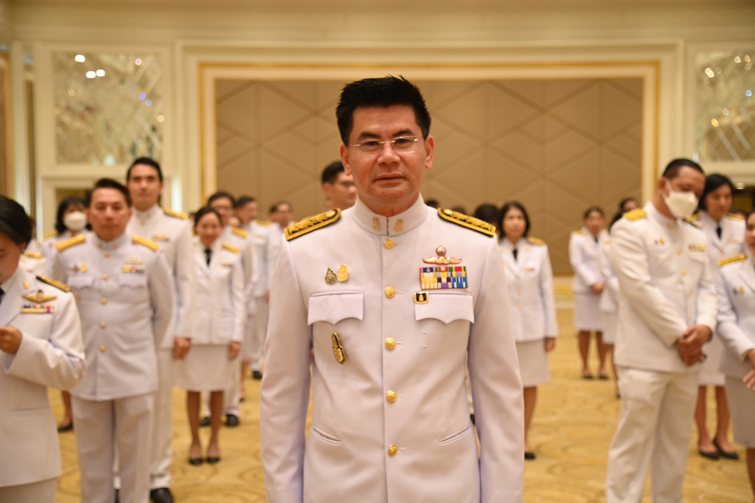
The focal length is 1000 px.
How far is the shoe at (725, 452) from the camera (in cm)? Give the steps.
Edge pixels: (712, 440), (739, 459)
Actual size across the view ≈ 19.2 cm
Size in the image = √((739 - 712)² + (459 - 440)²) = 33 px
Depth = focal length × actual size / size in the image = 1000 × 19.2 / 33 = 581.8 cm
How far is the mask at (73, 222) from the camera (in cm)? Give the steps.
Edge pixels: (63, 221), (87, 221)
Actual size across the view ≈ 16.3 cm
Size in the image = 87 - 63 = 24 px
Depth = focal length × actual size / size in the image = 1000 × 16.3 / 24 = 679.2 cm
